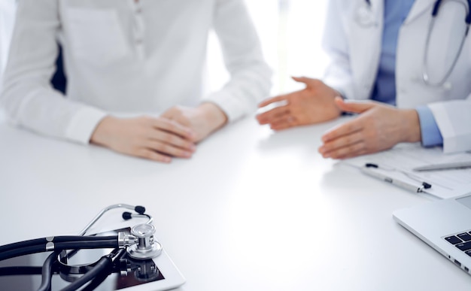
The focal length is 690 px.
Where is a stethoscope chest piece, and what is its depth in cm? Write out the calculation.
Location: (144, 243)
Endpoints: (144, 223), (145, 259)
Size in pixels = √((145 − 144)² + (259 − 223)²) = 36 px
Actual size ≈ 4.2 cm
Depth = focal length × actual size / size in pixels = 690 × 4.2 / 36 = 80.5 cm
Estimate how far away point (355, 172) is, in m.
1.020
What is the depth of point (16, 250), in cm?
79.6
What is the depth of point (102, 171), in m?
1.034
